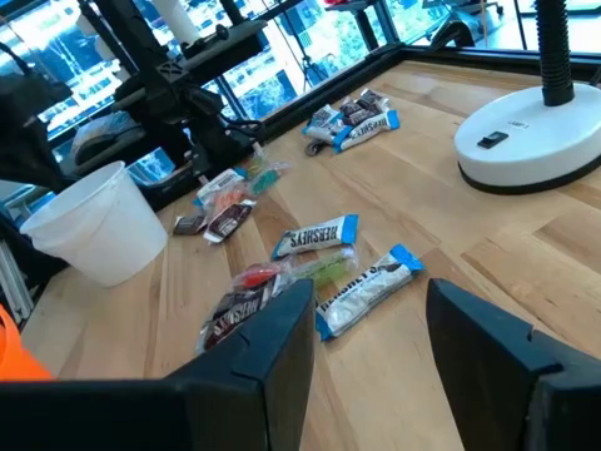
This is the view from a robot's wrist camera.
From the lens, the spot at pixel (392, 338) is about 26.4 cm away.
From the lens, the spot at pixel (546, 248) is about 25.6 cm away.
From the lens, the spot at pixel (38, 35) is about 325.8 cm away.
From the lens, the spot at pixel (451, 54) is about 59.9 cm away.
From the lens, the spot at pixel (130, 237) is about 54.8 cm away.
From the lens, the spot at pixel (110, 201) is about 52.7 cm away.
